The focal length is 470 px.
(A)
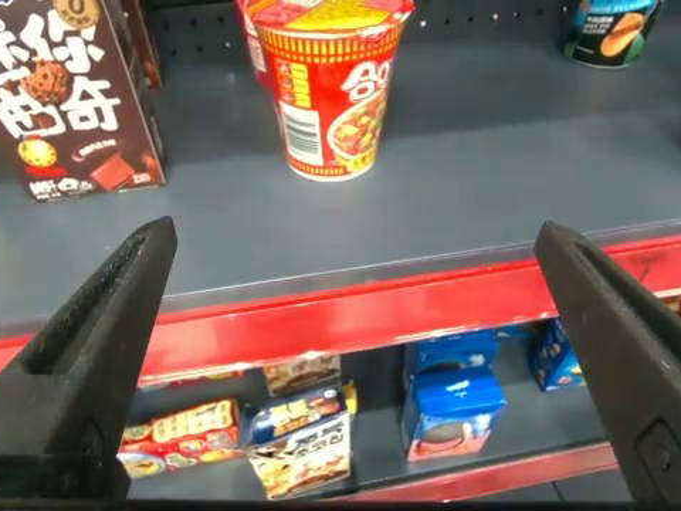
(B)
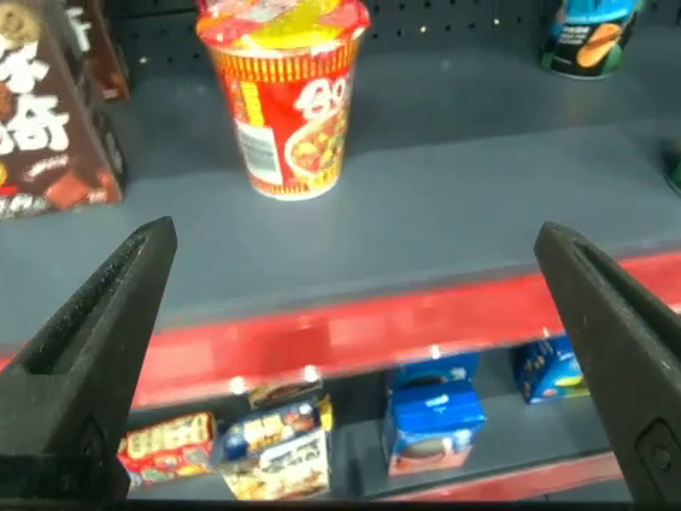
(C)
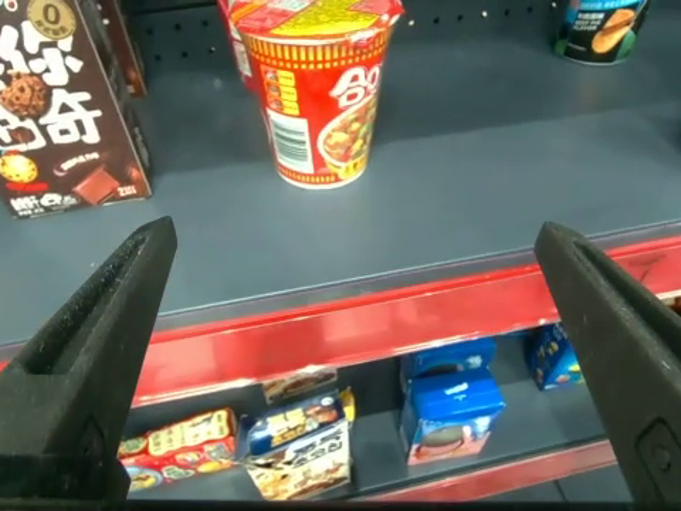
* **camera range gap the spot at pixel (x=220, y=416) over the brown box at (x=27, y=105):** 276 mm
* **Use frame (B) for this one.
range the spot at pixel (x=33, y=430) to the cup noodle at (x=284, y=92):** 194 mm
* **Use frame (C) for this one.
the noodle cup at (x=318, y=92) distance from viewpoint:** 235 mm
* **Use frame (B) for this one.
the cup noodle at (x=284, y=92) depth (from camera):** 228 mm
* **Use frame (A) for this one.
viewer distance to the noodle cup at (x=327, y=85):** 243 mm
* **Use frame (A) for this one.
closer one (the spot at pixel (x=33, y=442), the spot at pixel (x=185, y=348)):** the spot at pixel (x=33, y=442)
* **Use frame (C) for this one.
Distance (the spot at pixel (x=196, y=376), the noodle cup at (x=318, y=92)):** 157 mm
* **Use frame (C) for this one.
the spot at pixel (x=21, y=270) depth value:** 252 mm
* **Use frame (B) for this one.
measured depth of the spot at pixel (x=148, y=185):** 304 mm
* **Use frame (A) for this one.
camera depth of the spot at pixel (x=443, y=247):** 265 mm
